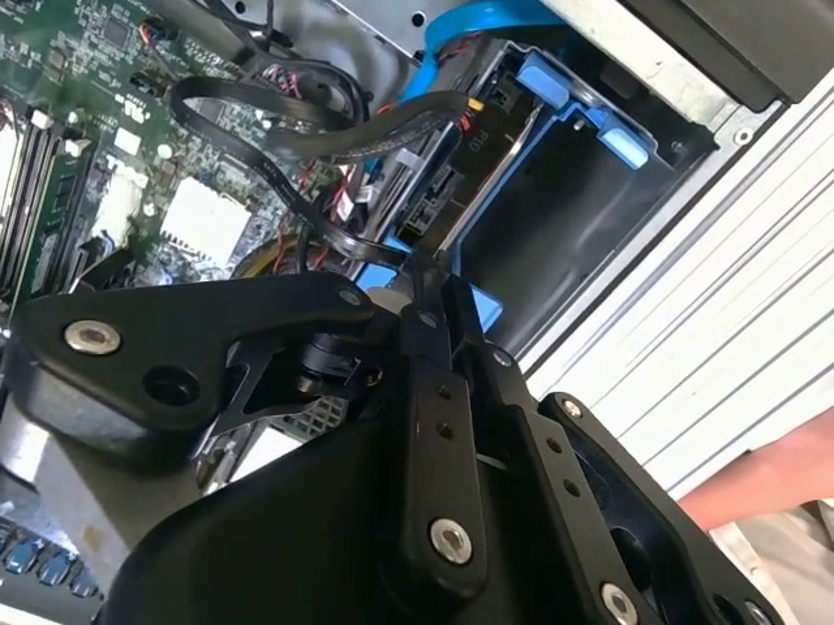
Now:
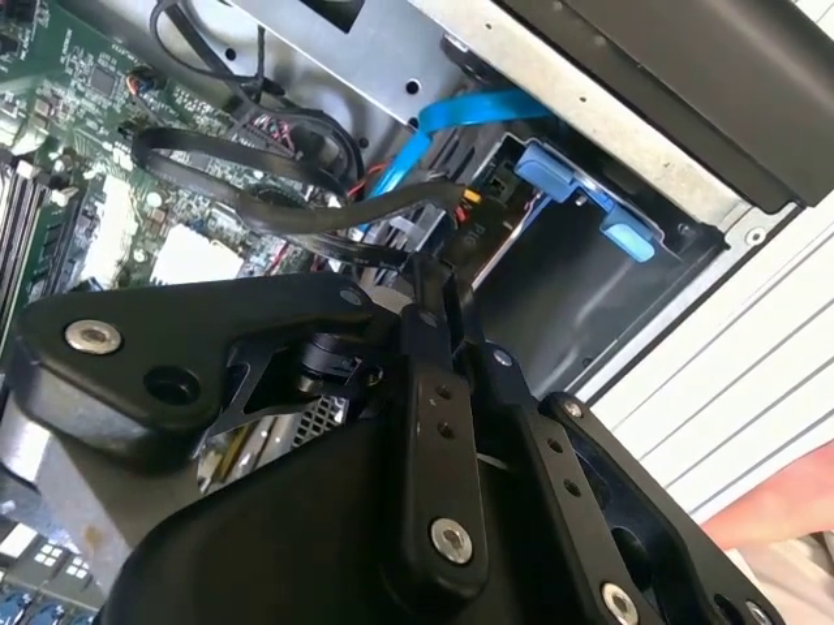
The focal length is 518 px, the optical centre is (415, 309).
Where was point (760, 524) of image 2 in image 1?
[757, 495]
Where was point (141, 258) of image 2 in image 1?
[151, 212]
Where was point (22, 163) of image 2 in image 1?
[37, 113]
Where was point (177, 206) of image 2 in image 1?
[187, 159]
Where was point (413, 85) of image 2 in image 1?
[419, 17]
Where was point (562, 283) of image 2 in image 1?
[561, 217]
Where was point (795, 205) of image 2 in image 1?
[780, 103]
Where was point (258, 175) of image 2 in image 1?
[267, 126]
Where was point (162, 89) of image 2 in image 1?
[173, 40]
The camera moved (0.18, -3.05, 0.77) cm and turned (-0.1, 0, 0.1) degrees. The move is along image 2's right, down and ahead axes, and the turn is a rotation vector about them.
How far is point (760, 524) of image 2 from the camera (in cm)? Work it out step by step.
In image 1: (757, 495)
Lens distortion: small
Without the rotation = (757, 495) rotated by (0.1, 0, -0.1) degrees = (757, 493)
Shift in y = 493 - 524 = -31 px
Pixels from centre = 493 - 309 = 184 px
Depth = (focal length · move down - pixels from centre · move ahead) / shift = (518 · (-3.05) - 184 · 0.77) / (-31) = (-1579.9 - 141.68) / (-31) = -1721.58 / (-31) = 55.5 cm
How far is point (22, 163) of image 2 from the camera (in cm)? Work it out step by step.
In image 1: (37, 113)
Lens distortion: small
Without the rotation = (37, 113) rotated by (0.1, 0, -0.1) degrees = (36, 113)
Shift in y = 113 - 163 = -50 px
Pixels from centre = 113 - 309 = -196 px
Depth = (focal length · move down - pixels from centre · move ahead) / shift = (518 · (-3.05) - (-196) · 0.77) / (-50) = (-1579.9 - (-150.92)) / (-50) = -1428.98 / (-50) = 28.6 cm
